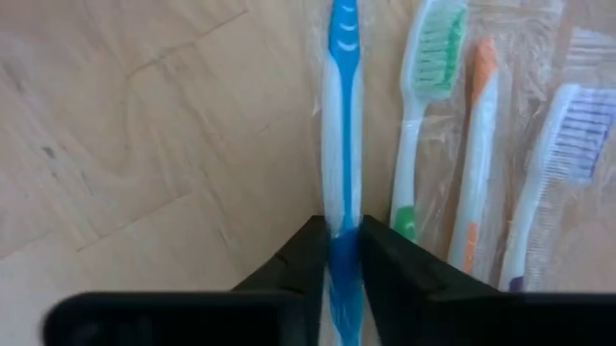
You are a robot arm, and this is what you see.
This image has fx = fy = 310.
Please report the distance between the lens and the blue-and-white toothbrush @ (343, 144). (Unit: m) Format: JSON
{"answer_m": 0.092}
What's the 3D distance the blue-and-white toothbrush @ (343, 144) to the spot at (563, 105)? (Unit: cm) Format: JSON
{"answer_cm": 6.7}
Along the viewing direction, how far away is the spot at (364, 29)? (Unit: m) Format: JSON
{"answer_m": 0.093}
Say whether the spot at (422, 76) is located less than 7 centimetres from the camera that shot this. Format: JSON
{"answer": false}
